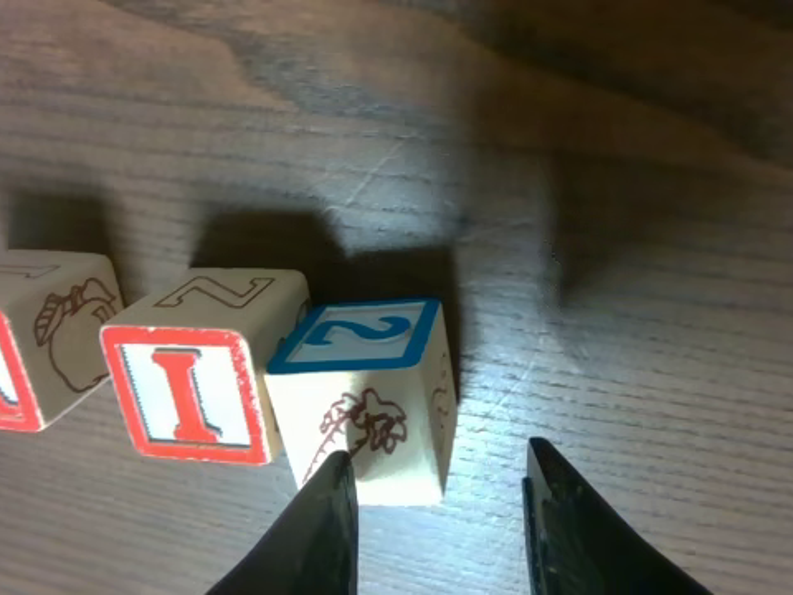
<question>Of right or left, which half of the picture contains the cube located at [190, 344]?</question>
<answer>Left.</answer>
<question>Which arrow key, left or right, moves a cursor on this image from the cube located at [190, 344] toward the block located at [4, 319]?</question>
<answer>Left.</answer>
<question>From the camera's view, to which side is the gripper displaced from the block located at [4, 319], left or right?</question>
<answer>Right.</answer>
